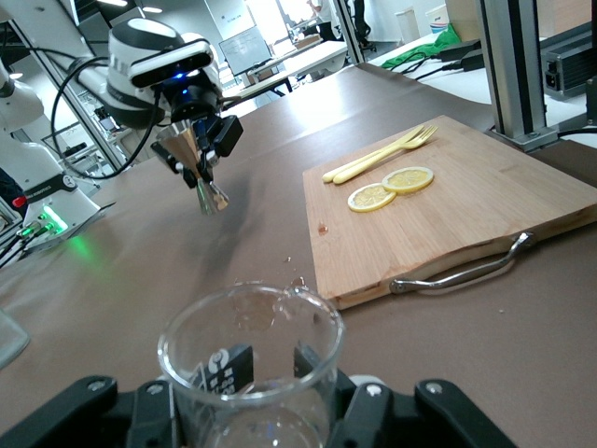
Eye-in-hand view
farther from camera: the point at (242, 296) or the point at (453, 152)? Answer in a sentence.
Of the point at (242, 296) and the point at (453, 152), the more distant from the viewpoint is the point at (453, 152).
Compute the norm of the vector from the point at (307, 167) to the point at (262, 126). Round it. Answer in a sentence.
distance from the point at (307, 167) to the point at (262, 126) is roughly 0.58 m
Point to the jigger. It may not be in the frame, in which case answer can't see it.
(185, 147)
